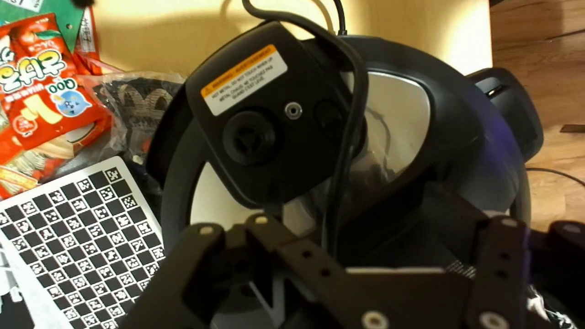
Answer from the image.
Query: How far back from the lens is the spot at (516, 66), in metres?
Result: 1.23 m
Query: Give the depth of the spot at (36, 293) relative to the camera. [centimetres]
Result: 47 cm
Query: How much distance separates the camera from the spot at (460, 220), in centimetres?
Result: 13 cm
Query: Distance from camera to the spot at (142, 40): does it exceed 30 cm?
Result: yep
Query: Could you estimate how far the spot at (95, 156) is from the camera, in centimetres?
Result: 42 cm
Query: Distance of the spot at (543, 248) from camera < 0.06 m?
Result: nope
